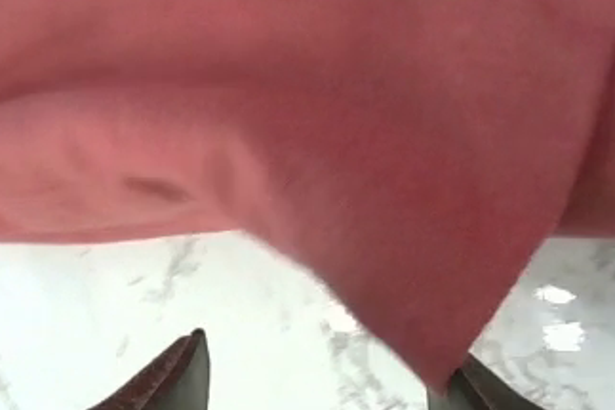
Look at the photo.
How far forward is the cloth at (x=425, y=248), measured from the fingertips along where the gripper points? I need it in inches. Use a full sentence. The forward offset of the cloth at (x=425, y=248) from the gripper's fingertips along the gripper's axis is 0.2 inches.
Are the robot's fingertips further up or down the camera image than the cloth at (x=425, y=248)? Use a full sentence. In the camera image, the robot's fingertips appear further down.
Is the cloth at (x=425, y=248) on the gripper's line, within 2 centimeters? no
